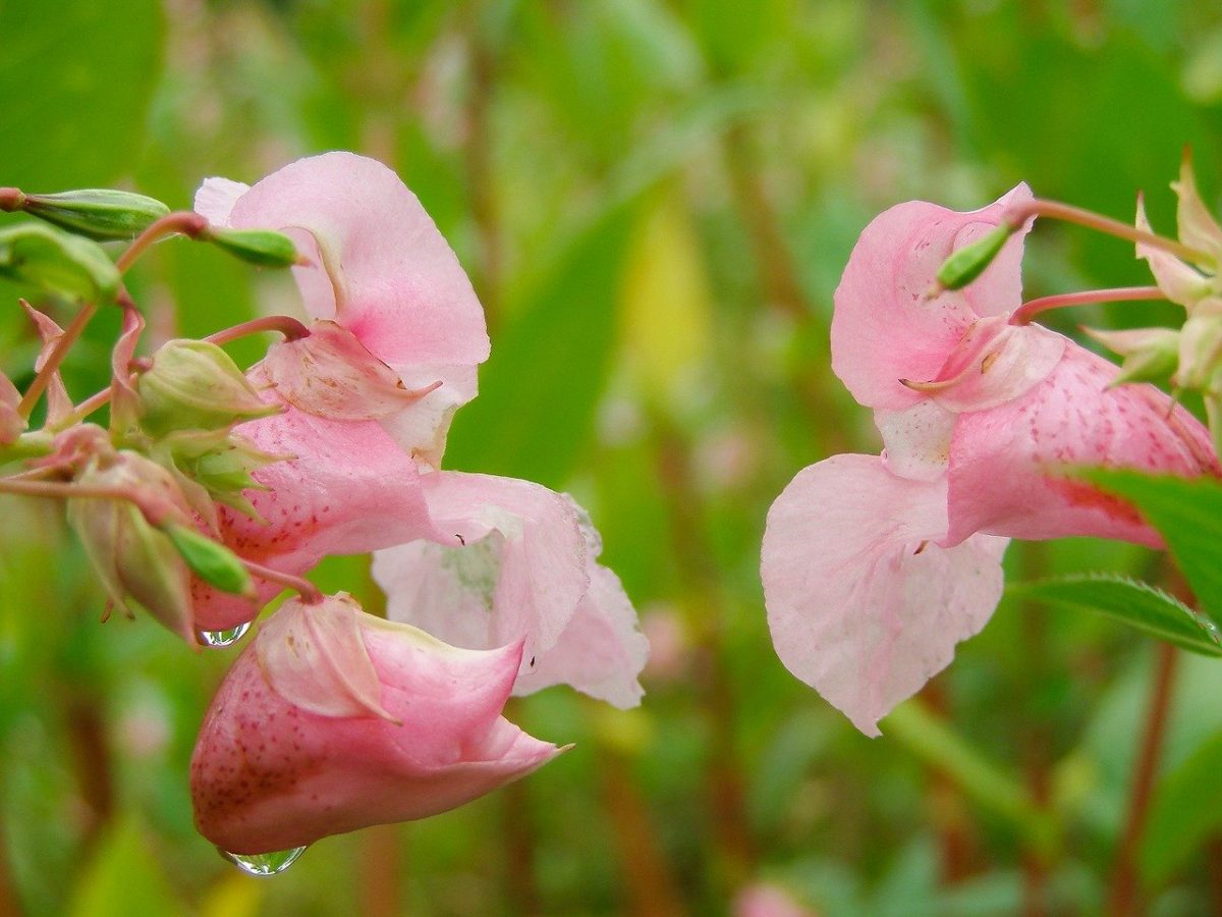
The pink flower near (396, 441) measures 0.9 inches across.
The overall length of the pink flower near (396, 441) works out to 1.5 inches.
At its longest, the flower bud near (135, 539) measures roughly 0.4 inches.
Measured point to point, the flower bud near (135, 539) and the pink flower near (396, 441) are 1.0 inches apart.
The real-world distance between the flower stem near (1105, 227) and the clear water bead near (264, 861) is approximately 2.6 inches.
